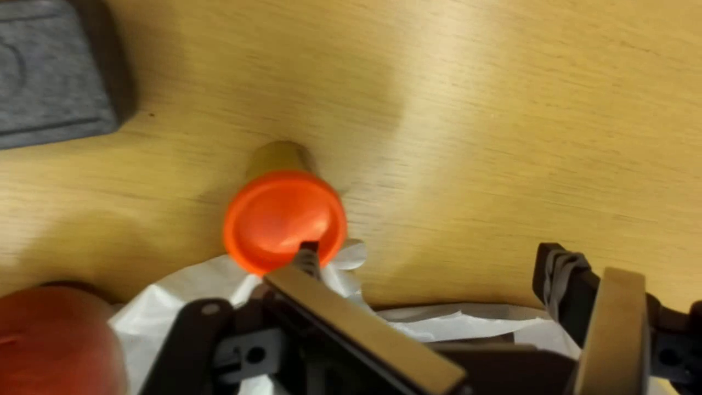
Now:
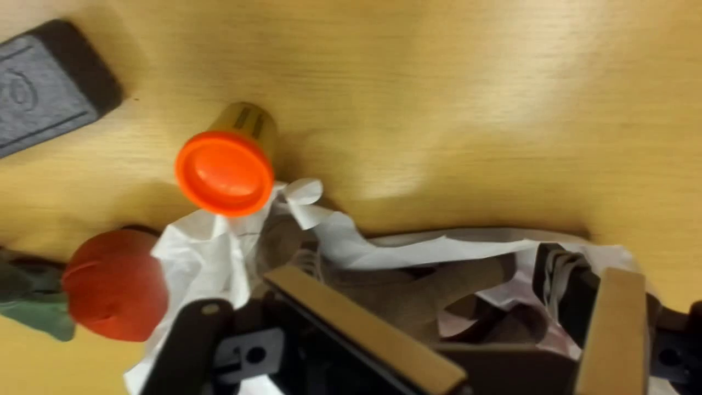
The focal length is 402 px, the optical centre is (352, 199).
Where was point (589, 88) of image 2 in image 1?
[602, 181]
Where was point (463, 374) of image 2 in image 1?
on the gripper
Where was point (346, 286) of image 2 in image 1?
hidden
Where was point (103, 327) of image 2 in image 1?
out of view
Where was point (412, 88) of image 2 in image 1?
[466, 157]
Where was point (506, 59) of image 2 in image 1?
[551, 145]
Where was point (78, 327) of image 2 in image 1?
out of view
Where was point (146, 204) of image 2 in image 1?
[103, 252]
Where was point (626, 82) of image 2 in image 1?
[628, 181]
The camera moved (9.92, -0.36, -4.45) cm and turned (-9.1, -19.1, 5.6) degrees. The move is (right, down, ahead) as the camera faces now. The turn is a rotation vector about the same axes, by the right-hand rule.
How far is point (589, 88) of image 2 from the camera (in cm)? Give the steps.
Match in image 1: (602, 181)
Lens distortion: small
Without the rotation = (602, 181) rotated by (9.1, 19.1, -5.6) degrees = (853, 55)
Parallax in x = 853 - 589 = 264 px
Pixels from centre = 853 - 352 = 501 px
Depth = (focal length × move right - pixels from centre × move ahead) / parallax = (402 × 9.92 - 501 × (-4.45)) / 264 = (3987.84 - (-2229.45)) / 264 = 6217.29 / 264 = 23.6 cm
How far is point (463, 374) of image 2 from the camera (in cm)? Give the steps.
Match in image 1: it moves with the camera, so can't triangulate
Depth by eye ≈ 7.4 cm
